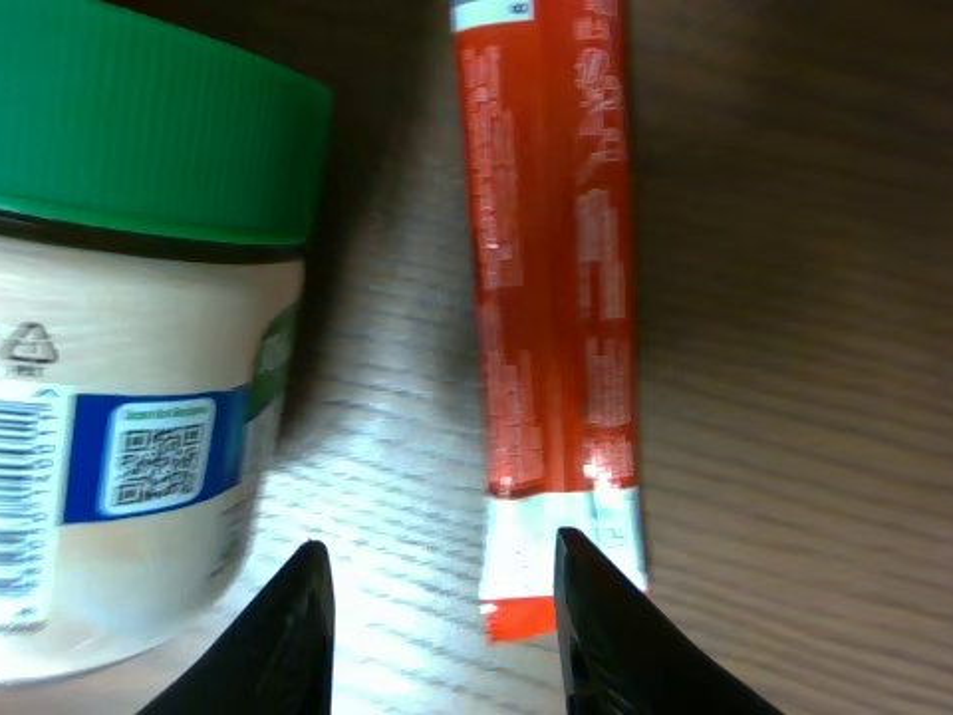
### For a straight-on approach to the jar, what lateral and vertical repositioning does the gripper need first? Round it. Tell me briefly.
Adjust 4 cm left and 6 cm up.

### For a straight-on approach to the red stick packet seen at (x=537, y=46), what lateral and vertical repositioning does the gripper need first? Round it. Tell me briefly.
Adjust 2 cm right and 7 cm up.

### how far do I still have to push forward to be even with the red stick packet
Round it. Tell me briefly.
5 cm more.

